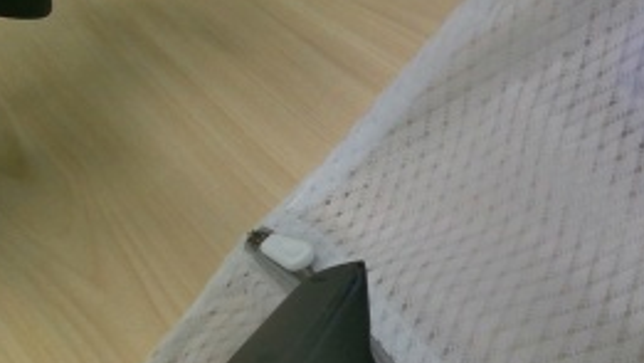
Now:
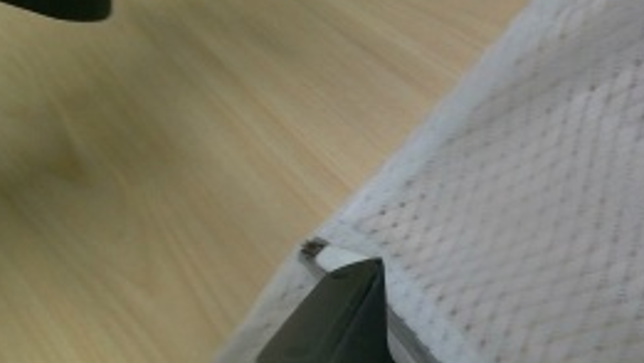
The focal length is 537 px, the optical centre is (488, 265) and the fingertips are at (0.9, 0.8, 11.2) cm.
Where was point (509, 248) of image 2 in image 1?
[448, 233]
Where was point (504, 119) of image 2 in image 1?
[442, 110]
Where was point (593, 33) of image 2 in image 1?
[523, 26]
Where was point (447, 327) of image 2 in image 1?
[399, 320]
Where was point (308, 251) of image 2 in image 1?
[253, 239]
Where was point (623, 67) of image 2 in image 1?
[552, 59]
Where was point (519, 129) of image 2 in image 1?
[457, 119]
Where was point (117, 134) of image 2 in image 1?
[64, 131]
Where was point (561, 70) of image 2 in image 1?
[494, 62]
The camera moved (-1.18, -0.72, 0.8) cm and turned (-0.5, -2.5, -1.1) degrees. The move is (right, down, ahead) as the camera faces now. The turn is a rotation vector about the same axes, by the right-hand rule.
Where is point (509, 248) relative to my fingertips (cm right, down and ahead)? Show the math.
Same point in image 1: (448, 233)
Lens distortion: small
Without the rotation = (448, 233) rotated by (0.5, 2.5, 1.1) degrees = (472, 228)
Shift in x = 472 - 509 = -37 px
Pixels from centre = 472 - 488 = -16 px
Depth = (focal length * move right - pixels from centre * move ahead) / shift = (537 * (-1.18) - (-16) * 0.8) / (-37) = (-633.66 - (-12.8)) / (-37) = -620.86 / (-37) = 16.8 cm
Right of the camera = (x - centre x) * depth / focal length = (509 - 488) * 16.8 / 537 = 0.7 cm
Down from the camera = (y - centre y) * depth / focal length = (248 - 265) * 16.8 / 537 = -0.5 cm
Offset = (right, down, depth) - fingertips = (0.7, -0.5, 16.8) - (0.9, 0.8, 11.2) = (-0.2, -1.3, 5.6) cm
Would the fingertips close on that exact spot? no
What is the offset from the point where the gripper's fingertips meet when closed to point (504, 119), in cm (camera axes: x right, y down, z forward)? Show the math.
Same point in image 1: (442, 110)
Lens distortion: small
Without the rotation = (442, 110) rotated by (0.5, 2.5, 1.1) degrees = (468, 105)
Shift in x = 468 - 504 = -36 px
Pixels from centre = 468 - 488 = -20 px
Depth = (focal length * move right - pixels from centre * move ahead) / shift = (537 * (-1.18) - (-20) * 0.8) / (-36) = (-633.66 - (-16)) / (-36) = -617.66 / (-36) = 17.2 cm
Right of the camera = (x - centre x) * depth / focal length = (504 - 488) * 17.2 / 537 = 0.5 cm
Down from the camera = (y - centre y) * depth / focal length = (119 - 265) * 17.2 / 537 = -4.7 cm
Offset = (right, down, depth) - fingertips = (0.5, -4.7, 17.2) - (0.9, 0.8, 11.2) = (-0.4, -5.5, 6.0) cm
Would the fingertips close on that exact spot? no
